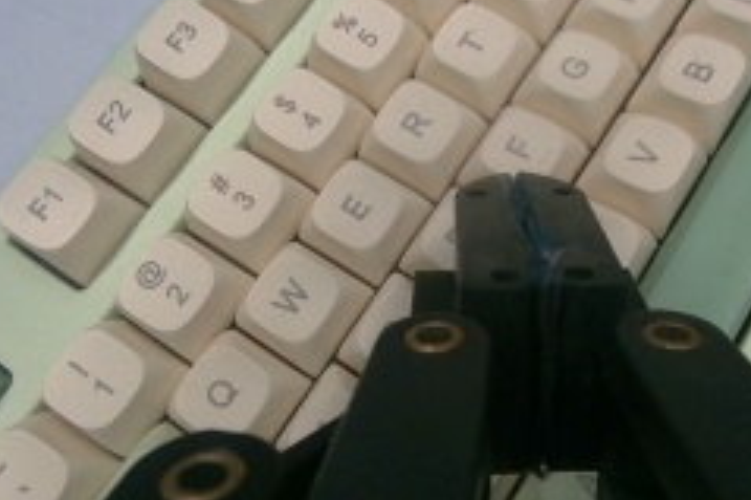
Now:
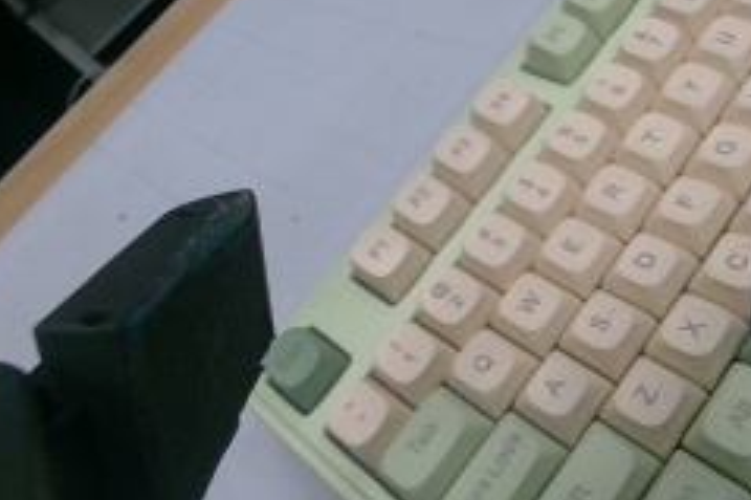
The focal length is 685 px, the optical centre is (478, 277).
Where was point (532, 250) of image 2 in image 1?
[297, 210]
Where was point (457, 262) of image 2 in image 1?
[179, 226]
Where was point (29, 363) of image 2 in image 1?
out of view
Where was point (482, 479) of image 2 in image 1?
out of view
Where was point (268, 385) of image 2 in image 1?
out of view
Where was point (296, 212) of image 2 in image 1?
out of view
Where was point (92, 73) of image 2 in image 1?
out of view
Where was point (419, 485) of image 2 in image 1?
out of view
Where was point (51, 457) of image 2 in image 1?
on the gripper
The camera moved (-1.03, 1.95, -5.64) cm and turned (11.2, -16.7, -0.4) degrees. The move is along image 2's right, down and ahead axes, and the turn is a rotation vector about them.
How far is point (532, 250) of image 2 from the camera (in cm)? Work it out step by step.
Match in image 1: (297, 210)
Lens distortion: small
With the camera's turn undone = (297, 210) rotated by (-11.2, 16.7, 0.4) degrees = (501, 345)
Parallax in y = 345 - 250 = 95 px
Pixels from centre = 345 - 277 = 68 px
Depth = (focal length × move down - pixels from centre × move ahead) / parallax = (685 × 1.95 - 68 × (-5.64)) / 95 = (1335.75 - (-383.52)) / 95 = 1719.27 / 95 = 18.1 cm
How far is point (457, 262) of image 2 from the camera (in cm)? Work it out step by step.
Match in image 1: (179, 226)
Lens distortion: small
With the camera's turn undone = (179, 226) rotated by (-11.2, 16.7, 0.4) degrees = (395, 359)
Parallax in y = 359 - 262 = 97 px
Pixels from centre = 359 - 277 = 82 px
Depth = (focal length × move down - pixels from centre × move ahead) / parallax = (685 × 1.95 - 82 × (-5.64)) / 97 = (1335.75 - (-462.48)) / 97 = 1798.23 / 97 = 18.5 cm
